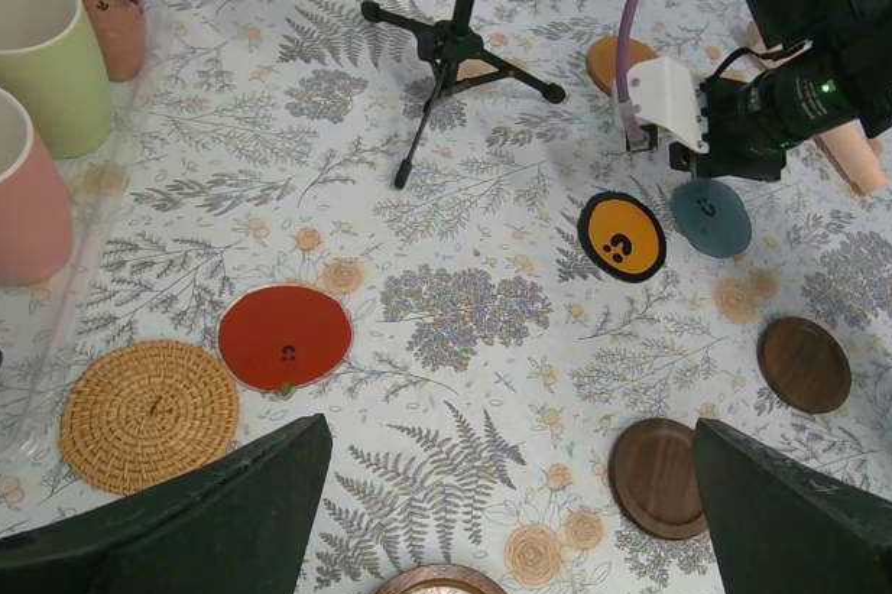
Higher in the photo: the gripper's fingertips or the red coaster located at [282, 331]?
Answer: The red coaster located at [282, 331] is higher in the photo.
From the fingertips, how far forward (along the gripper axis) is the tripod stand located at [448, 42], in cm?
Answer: Approximately 41.9cm.
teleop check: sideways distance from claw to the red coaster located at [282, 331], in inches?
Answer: Close to 6.3in to the left.
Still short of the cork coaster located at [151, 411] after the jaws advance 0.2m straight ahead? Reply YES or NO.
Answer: NO
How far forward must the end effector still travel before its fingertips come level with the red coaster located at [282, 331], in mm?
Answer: About 203mm, forward only.
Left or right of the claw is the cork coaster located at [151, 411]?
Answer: I'm going with left.
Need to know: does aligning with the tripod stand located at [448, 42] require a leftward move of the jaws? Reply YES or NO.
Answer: YES
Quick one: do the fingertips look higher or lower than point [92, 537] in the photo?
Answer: In the photo, the fingertips appear higher than point [92, 537].
